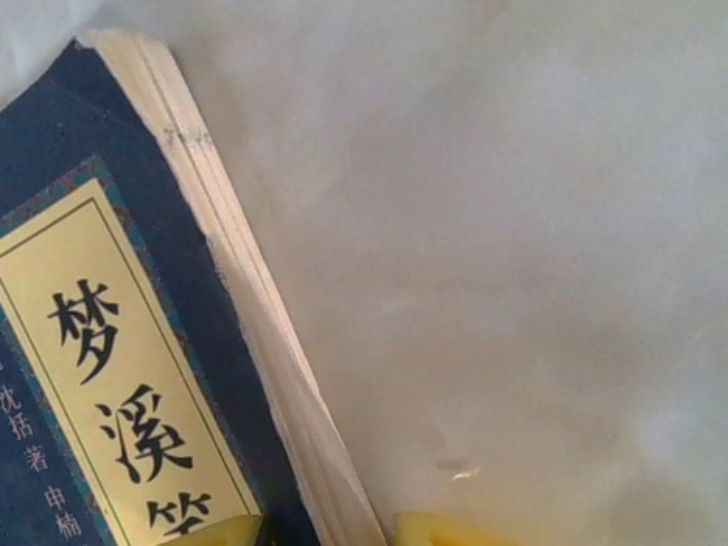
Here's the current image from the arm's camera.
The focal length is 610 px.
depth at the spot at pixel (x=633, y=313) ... 7.9 cm.
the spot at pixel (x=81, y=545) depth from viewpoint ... 9.9 cm.
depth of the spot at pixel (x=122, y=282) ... 9.0 cm.
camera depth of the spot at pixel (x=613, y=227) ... 7.8 cm.
